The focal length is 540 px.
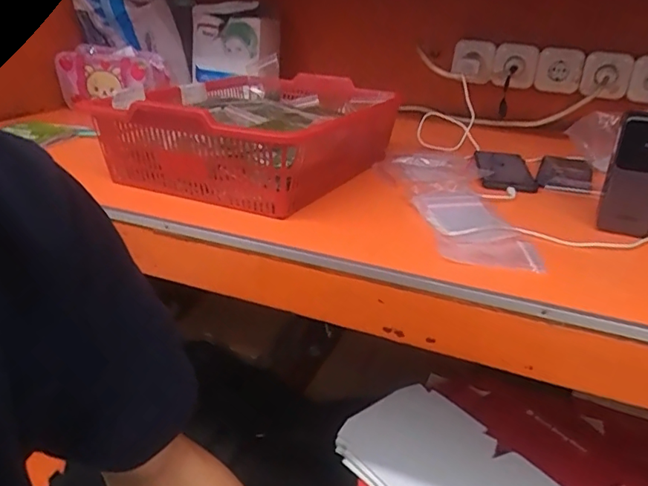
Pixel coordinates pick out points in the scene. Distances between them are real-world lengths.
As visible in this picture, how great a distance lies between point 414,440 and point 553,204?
1.259 ft

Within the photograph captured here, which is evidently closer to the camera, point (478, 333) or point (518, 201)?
point (478, 333)

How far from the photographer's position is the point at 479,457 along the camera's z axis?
740 mm

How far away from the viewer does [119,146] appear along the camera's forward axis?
672mm

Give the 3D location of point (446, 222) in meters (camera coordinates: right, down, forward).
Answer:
(0.153, -0.025, 0.669)

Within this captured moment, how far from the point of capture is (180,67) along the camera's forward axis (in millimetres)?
1245

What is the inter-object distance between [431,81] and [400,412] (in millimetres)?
642

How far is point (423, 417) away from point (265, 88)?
0.613 meters

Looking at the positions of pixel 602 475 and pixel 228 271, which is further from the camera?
pixel 602 475

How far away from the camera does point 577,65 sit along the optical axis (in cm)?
108.4

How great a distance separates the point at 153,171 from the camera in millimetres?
656

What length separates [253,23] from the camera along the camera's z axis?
1.191 metres

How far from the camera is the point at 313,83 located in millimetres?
943

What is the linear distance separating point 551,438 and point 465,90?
0.638 m

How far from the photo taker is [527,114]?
107.4 centimetres

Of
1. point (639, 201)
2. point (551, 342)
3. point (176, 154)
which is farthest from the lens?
point (639, 201)

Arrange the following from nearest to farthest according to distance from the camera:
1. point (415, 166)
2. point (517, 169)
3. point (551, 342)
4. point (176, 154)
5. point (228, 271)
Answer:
point (551, 342) < point (228, 271) < point (176, 154) < point (415, 166) < point (517, 169)

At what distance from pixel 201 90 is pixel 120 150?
0.689 feet

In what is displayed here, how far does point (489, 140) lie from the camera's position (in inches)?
43.81

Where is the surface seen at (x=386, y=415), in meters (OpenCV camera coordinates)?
(0.095, 0.260, 0.814)

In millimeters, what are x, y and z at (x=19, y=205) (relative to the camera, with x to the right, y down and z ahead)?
(-145, -18, 256)

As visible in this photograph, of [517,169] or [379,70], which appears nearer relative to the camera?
[517,169]

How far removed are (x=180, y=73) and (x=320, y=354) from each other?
0.776 m
